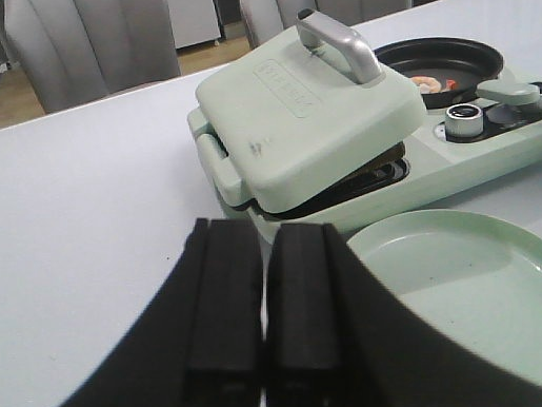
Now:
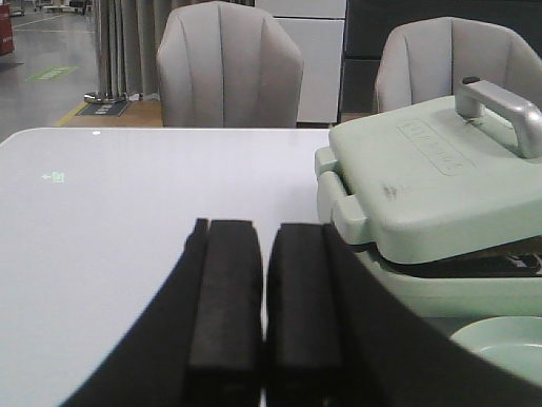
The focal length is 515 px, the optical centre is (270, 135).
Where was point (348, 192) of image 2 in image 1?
[225, 152]
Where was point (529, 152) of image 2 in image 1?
[363, 77]
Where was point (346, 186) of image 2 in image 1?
[223, 145]
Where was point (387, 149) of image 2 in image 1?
[248, 100]
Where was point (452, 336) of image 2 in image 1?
hidden
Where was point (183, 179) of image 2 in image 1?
[70, 172]
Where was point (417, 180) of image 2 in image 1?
[277, 130]
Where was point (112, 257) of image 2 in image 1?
[19, 282]
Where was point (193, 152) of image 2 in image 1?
[73, 138]
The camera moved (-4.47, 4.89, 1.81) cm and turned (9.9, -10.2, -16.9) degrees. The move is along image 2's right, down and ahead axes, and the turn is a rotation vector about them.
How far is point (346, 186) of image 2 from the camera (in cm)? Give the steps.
Same point in image 1: (223, 145)
Lens distortion: small
Corrected for the turn = (223, 145) rotated by (-9.9, 10.2, 16.9) degrees = (300, 233)
Shift in y = 233 - 186 = 47 px
Pixels from centre = 233 - 135 = 98 px
Depth = (focal length · move down - pixels from centre · move ahead) / shift = (515 · 4.89 - 98 · 1.81) / 47 = (2518.35 - 177.38) / 47 = 2340.97 / 47 = 49.8 cm
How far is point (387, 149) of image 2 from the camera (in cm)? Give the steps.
Same point in image 1: (248, 100)
Lens distortion: small
Corrected for the turn = (248, 100) rotated by (-9.9, 10.2, 16.9) degrees = (337, 197)
Shift in x = 337 - 387 = -50 px
Pixels from centre = 337 - 270 = 67 px
Depth = (focal length · move right - pixels from centre · move ahead) / shift = (515 · (-4.47) - 67 · 1.81) / (-50) = (-2302.05 - 121.27) / (-50) = -2423.32 / (-50) = 48.5 cm
